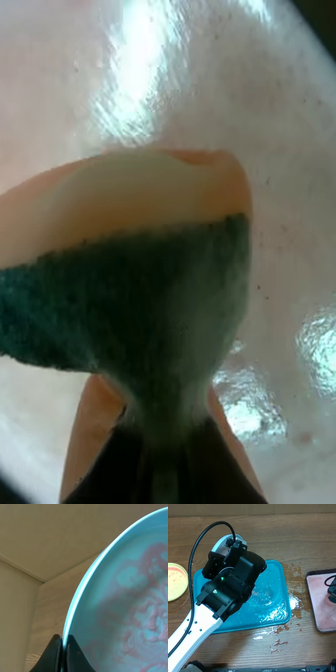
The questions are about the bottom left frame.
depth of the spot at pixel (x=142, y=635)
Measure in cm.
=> 13.9cm.
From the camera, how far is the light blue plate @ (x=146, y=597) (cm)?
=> 14.1cm.
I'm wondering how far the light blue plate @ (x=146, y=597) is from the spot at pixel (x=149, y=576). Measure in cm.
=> 1.9cm.
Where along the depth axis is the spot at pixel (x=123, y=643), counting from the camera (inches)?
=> 5.1in.
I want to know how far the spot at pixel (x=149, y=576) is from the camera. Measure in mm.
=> 138mm.
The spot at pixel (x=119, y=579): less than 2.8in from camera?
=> No.
